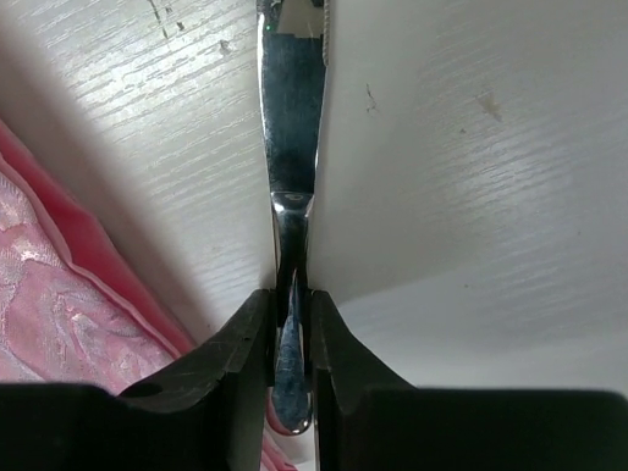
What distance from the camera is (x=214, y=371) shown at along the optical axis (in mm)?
84

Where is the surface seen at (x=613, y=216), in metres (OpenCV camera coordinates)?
(0.082, -0.005, 0.130)

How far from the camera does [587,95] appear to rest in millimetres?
115

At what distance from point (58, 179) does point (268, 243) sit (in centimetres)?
6.1

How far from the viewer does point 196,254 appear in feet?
0.469

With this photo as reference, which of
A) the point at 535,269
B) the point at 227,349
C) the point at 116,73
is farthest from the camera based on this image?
the point at 535,269

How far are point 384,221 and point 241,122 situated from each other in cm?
4.7

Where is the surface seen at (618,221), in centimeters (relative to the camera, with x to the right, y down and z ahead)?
(8.3, -0.4, 13.1)

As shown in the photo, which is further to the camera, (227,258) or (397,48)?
(227,258)

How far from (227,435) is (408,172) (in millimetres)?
83

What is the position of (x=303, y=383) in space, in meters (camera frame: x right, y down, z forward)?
(-0.003, 0.047, 0.152)

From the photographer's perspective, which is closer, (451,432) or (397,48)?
(451,432)

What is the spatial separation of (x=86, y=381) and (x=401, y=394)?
0.155 m

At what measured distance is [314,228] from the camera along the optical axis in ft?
0.449

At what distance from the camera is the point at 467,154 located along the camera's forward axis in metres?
0.124

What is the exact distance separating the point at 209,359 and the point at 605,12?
0.370 ft

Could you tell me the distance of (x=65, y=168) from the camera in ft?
0.429

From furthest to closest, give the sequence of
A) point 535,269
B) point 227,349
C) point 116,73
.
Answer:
point 535,269 → point 116,73 → point 227,349

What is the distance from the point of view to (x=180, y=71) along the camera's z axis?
11.7cm

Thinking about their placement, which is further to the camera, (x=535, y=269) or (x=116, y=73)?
(x=535, y=269)

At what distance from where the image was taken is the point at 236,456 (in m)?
0.078

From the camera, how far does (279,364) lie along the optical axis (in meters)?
0.149
